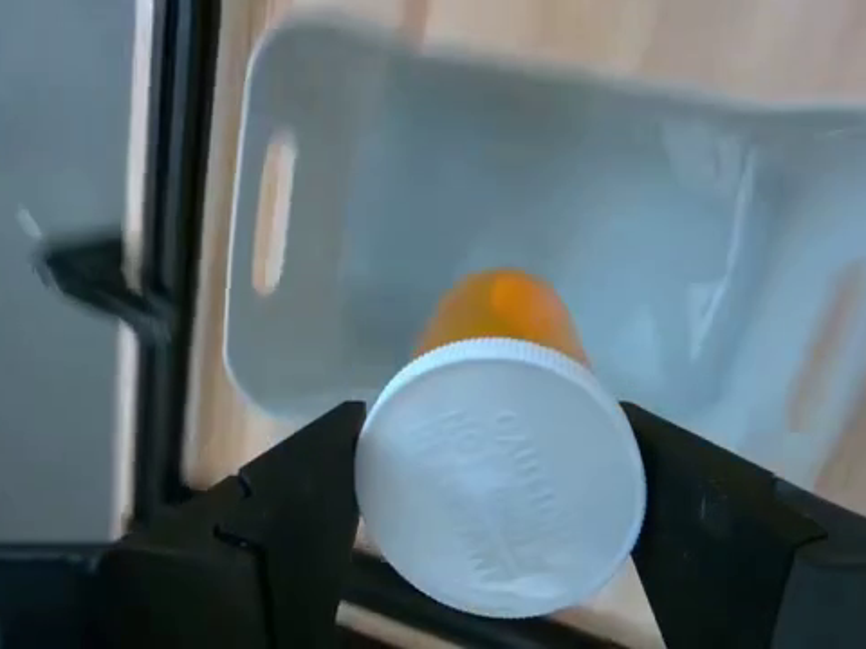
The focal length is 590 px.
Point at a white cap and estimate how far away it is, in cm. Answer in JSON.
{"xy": [497, 478], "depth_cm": 8.9}
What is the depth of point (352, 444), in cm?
9.0
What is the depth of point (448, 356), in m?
0.09
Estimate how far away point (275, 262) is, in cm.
28.5
